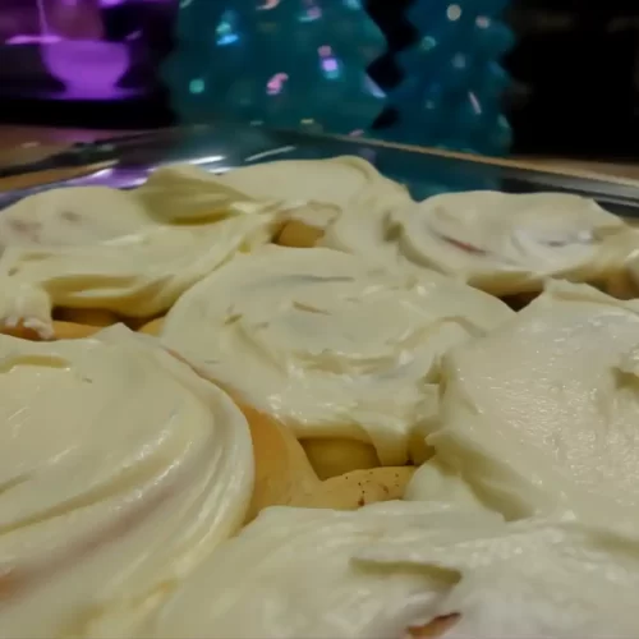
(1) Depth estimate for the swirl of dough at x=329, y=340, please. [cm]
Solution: ~36 cm
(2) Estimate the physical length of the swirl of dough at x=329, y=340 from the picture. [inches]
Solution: ~3 in
